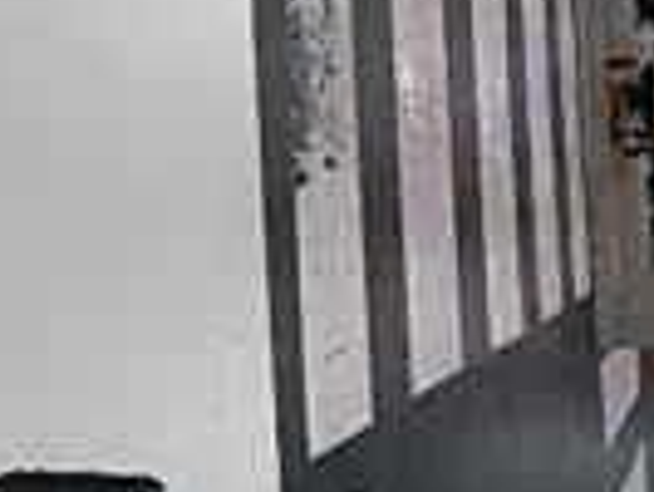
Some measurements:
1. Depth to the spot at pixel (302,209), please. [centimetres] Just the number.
253
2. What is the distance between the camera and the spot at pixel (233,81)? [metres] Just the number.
0.60
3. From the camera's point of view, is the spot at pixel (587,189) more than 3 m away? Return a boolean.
True
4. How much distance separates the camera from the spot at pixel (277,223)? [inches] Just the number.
95
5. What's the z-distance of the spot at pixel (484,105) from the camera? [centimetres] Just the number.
410
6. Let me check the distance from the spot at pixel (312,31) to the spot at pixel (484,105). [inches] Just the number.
64
